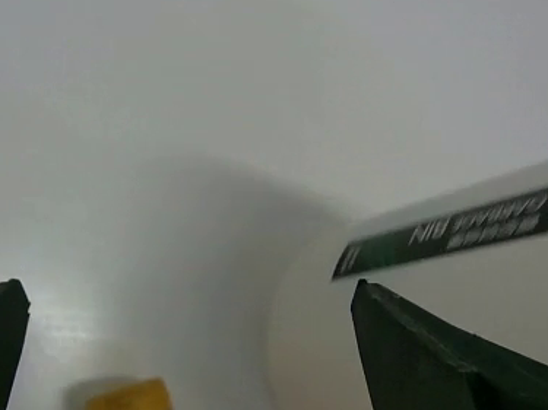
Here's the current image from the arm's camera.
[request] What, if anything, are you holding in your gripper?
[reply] Nothing that can be seen
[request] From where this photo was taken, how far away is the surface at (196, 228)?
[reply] 33.0cm
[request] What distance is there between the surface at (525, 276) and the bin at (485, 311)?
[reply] 2.0cm
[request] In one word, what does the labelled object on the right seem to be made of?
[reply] Plastic
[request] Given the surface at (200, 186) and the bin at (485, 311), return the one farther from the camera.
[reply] the surface at (200, 186)
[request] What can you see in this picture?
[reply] A pale, rounded bin with a dark green printed label sits on a whitish surface, with a small orange-yellow object at the bottom edge and dark gripper fingers at the sides.
